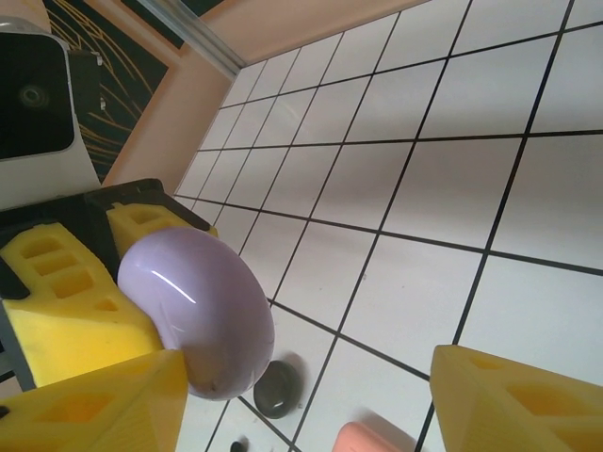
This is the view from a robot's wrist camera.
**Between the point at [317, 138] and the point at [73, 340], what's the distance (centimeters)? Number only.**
42.0

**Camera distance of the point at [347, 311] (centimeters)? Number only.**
33.4

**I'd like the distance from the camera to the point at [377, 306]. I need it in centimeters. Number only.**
31.4

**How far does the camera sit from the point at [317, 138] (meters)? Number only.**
0.479

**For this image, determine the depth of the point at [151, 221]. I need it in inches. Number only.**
5.3

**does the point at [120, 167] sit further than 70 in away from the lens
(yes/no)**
No.

